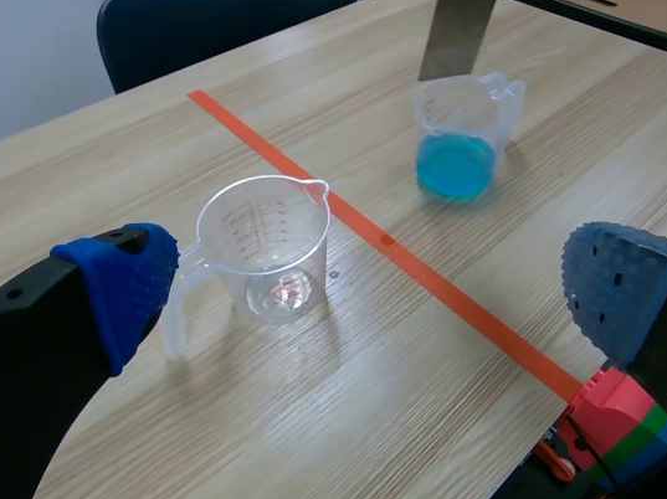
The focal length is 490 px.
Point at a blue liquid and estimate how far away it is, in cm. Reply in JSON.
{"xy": [456, 164], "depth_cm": 44.3}
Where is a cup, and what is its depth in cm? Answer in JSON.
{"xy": [262, 227], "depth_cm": 39.3}
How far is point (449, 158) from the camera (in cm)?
44.0
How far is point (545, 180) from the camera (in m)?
0.48
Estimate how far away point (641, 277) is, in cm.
8.8
